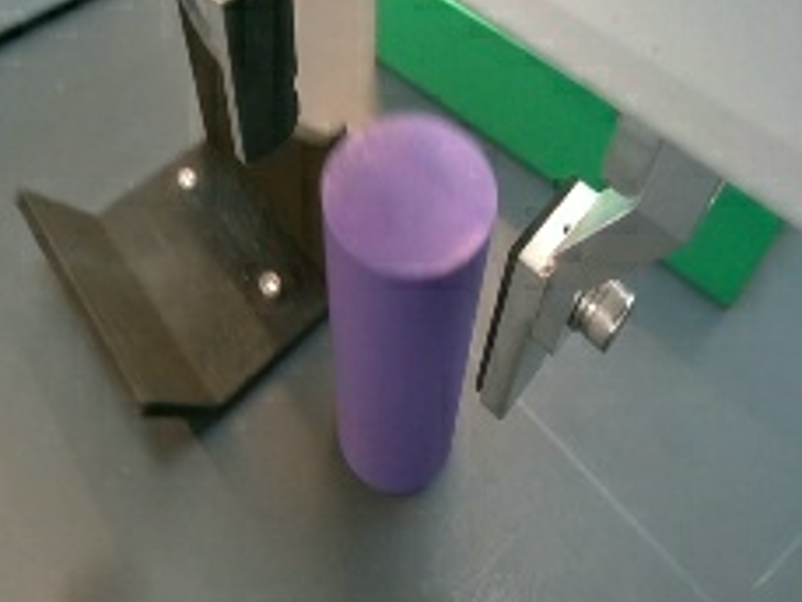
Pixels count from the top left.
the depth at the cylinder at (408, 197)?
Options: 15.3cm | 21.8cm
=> 15.3cm
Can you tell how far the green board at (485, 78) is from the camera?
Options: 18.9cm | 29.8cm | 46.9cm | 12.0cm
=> 29.8cm
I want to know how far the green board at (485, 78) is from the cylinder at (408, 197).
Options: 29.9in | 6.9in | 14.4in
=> 6.9in
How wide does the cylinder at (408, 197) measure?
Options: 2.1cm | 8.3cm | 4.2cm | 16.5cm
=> 4.2cm
